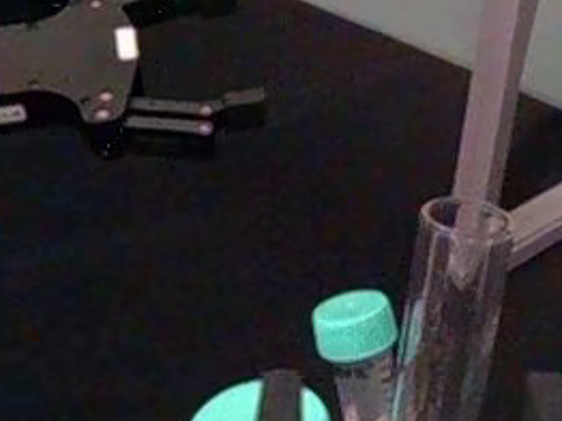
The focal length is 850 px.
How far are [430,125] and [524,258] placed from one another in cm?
15.7

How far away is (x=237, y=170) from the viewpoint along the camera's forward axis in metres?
0.54

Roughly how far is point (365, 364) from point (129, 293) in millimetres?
246

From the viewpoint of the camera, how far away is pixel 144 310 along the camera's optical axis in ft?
1.43

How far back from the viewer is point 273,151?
55.4 centimetres

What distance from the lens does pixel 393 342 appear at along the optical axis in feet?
0.74

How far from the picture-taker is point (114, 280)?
0.46m

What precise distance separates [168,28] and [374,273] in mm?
429

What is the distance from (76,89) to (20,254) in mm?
164

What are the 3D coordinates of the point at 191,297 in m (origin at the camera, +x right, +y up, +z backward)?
(-0.044, -0.043, -0.441)

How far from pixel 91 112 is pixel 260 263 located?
13.9cm

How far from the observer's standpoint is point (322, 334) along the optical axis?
0.741 ft

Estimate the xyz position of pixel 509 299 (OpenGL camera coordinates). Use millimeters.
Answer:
(111, -43, -406)

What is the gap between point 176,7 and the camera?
1.354 feet

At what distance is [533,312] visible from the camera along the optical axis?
1.300 feet

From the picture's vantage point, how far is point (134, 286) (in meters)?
0.46

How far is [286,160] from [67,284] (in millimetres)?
156

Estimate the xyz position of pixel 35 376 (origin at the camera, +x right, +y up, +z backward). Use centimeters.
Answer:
(-11.1, -7.5, -40.8)
